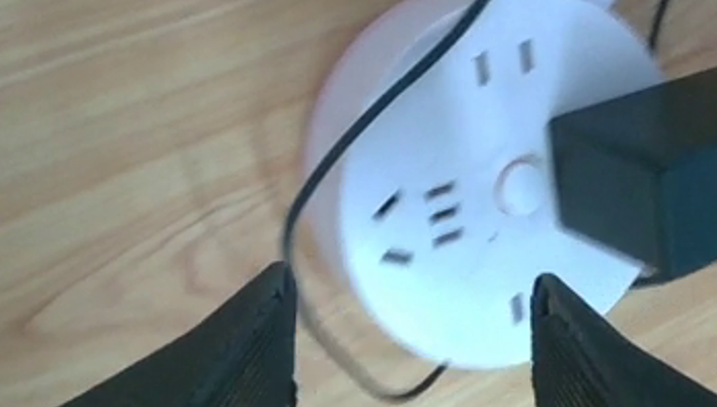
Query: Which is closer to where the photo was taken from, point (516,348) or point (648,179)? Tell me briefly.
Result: I'd say point (648,179).
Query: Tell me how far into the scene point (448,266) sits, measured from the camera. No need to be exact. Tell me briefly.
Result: The camera is 0.23 m from point (448,266).
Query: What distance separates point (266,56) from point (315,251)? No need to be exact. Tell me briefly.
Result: They're about 0.05 m apart.
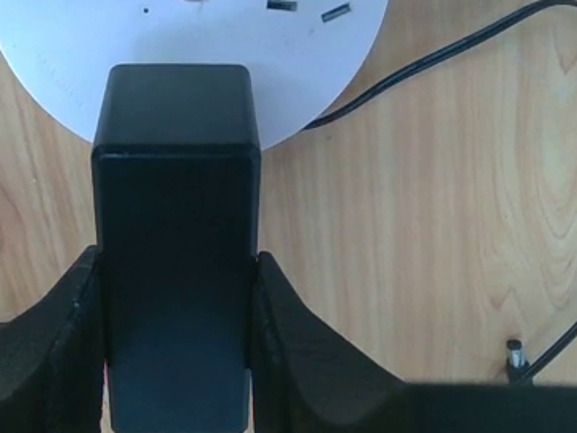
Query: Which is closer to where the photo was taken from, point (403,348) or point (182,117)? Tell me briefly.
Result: I'd say point (182,117).
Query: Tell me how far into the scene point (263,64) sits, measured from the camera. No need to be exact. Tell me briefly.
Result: The camera is 0.16 m from point (263,64).
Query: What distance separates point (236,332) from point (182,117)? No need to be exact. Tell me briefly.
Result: They're about 0.04 m apart.
